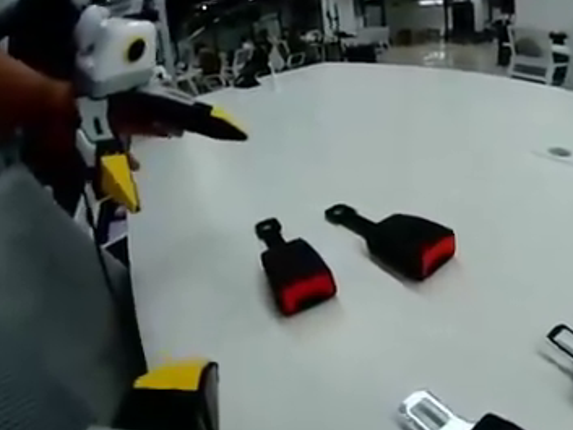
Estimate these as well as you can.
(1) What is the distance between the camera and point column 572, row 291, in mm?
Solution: 201 millimetres, roughly.
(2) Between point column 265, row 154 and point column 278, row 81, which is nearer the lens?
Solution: Point column 265, row 154 is the nearer one.
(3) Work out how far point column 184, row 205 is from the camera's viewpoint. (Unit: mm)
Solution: It's 501 millimetres away.
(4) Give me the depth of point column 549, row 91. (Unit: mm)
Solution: Estimated at 730 millimetres.
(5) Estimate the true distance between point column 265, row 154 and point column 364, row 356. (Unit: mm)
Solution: Estimated: 451 millimetres.
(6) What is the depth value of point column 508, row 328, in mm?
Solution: It's about 198 millimetres away.
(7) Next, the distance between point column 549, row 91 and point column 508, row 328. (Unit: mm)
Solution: I get 912 millimetres.
